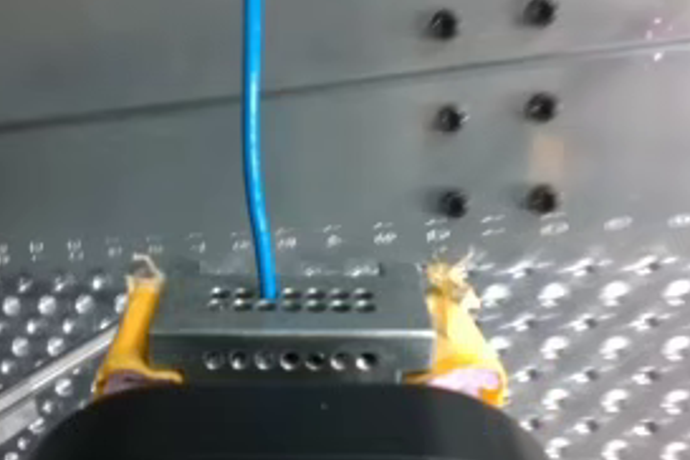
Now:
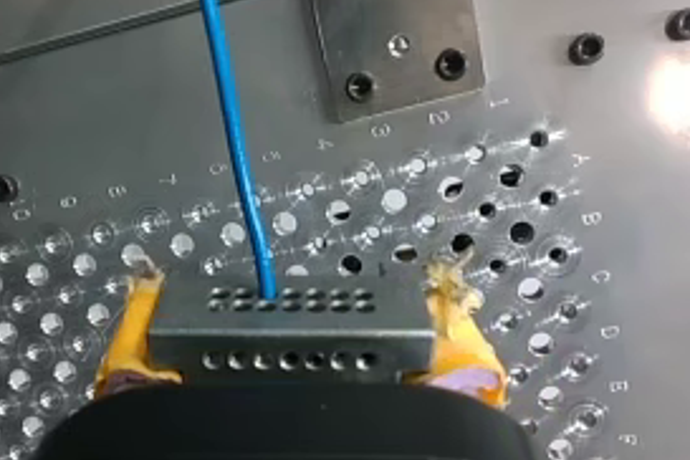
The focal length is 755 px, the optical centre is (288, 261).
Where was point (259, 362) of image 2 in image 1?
moved
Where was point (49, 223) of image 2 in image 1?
[582, 241]
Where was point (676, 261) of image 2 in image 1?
out of view
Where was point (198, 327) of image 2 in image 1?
moved
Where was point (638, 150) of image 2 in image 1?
out of view
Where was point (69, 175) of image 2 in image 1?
[623, 193]
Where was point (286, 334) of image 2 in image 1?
moved
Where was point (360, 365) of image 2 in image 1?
moved
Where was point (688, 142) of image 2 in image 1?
out of view
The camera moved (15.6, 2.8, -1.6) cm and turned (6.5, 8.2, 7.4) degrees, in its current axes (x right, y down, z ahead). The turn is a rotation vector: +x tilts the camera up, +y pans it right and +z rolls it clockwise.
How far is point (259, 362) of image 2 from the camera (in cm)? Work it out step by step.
Same point in image 1: it moved, so can't triangulate
Estimated depth ≈ 11.2 cm
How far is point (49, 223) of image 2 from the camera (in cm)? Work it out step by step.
Same point in image 1: (582, 241)
Lens distortion: small
Without the rotation = (582, 241) rotated by (-6.5, -8.2, -7.4) degrees = (464, 296)
Shift in x = 464 - 49 = 415 px
Pixels from centre = 464 - 288 = 176 px
Depth = (focal length * move right - pixels from centre * move ahead) / shift = (755 * 15.6 - 176 * (-1.6)) / 415 = (11778 - (-281.6)) / 415 = 12059.6 / 415 = 29.1 cm
